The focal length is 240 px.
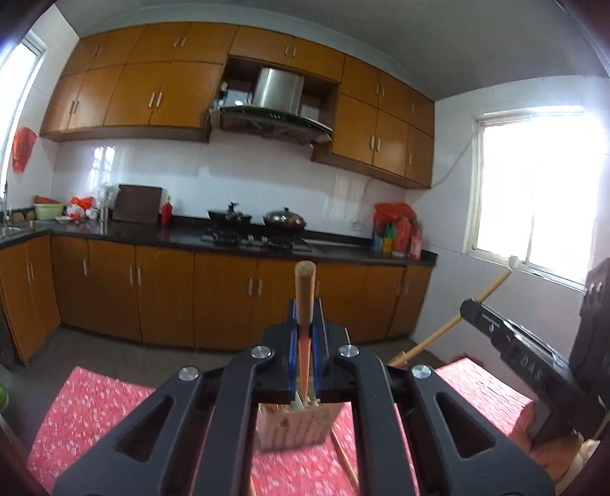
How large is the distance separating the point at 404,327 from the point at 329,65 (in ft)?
7.68

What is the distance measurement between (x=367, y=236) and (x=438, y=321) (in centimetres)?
107.2

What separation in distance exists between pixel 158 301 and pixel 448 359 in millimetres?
2250

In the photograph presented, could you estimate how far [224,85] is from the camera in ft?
4.73

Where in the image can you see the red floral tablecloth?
(95,412)

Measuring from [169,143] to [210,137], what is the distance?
34.3 cm

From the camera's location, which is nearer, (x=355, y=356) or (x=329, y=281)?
(x=355, y=356)

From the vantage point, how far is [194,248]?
48.36 inches

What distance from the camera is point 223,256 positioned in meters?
1.30

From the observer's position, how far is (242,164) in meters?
1.75

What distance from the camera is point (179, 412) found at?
46 mm

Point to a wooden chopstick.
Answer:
[304,289]

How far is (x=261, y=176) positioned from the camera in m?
1.82

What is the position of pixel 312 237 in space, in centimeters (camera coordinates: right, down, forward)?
(7.3, -10.3, 205.7)

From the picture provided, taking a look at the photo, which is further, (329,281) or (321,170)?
(321,170)

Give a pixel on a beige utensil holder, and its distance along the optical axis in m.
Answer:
(295, 426), 0.286 m

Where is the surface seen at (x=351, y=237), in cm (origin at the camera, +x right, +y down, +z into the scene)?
(44.5, -11.1, 218.3)

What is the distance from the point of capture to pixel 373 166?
5.746 feet

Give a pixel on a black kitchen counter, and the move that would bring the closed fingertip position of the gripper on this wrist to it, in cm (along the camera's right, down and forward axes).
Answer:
(153,233), offset (-96.6, -13.4, 114.9)

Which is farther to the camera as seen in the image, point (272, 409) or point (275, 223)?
point (275, 223)

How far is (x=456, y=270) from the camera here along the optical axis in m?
1.66
